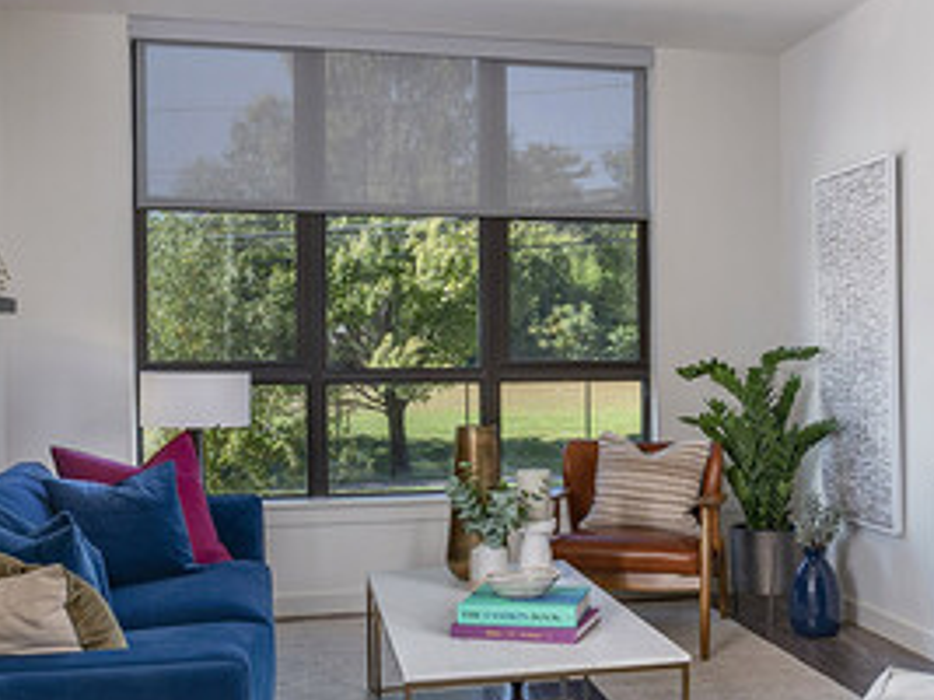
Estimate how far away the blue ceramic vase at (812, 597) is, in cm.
529.3
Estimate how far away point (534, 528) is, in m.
3.948
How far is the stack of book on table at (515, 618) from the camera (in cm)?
336.7
